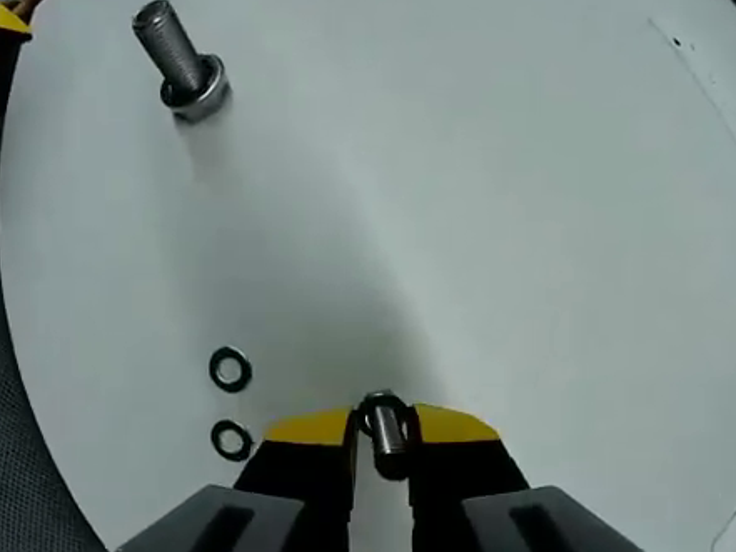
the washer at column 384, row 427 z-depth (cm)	11.1
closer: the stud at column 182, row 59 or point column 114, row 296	stud at column 182, row 59
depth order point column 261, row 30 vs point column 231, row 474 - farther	point column 261, row 30
